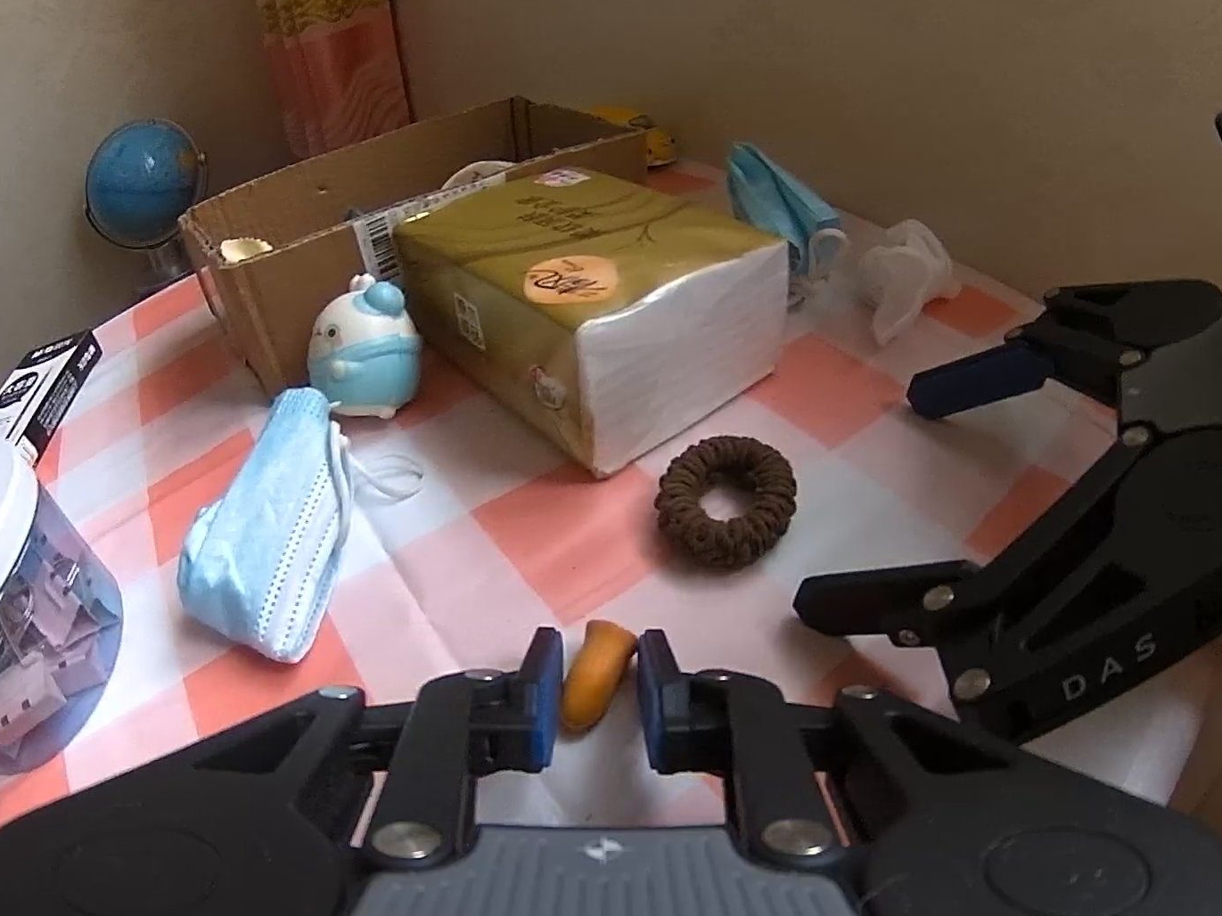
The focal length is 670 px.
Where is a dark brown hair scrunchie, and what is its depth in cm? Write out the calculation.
Position in the image: (745, 462)
Edges: (667, 470), (785, 530)
Span in pixels = sqrt((785 - 667)^2 + (530 - 470)^2) = 132 px
Actual span: about 4.0 cm
Depth = focal length * actual span / span in pixels = 670 * 4.0 / 132 = 20.3 cm
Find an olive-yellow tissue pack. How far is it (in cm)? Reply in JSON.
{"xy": [611, 308], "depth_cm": 18.7}
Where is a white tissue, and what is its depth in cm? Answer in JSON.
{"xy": [904, 273], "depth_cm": 24.2}
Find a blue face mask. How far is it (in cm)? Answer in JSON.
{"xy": [766, 196], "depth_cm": 28.2}
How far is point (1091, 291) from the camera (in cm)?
17.7
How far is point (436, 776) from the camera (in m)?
0.074
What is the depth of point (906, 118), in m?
0.313
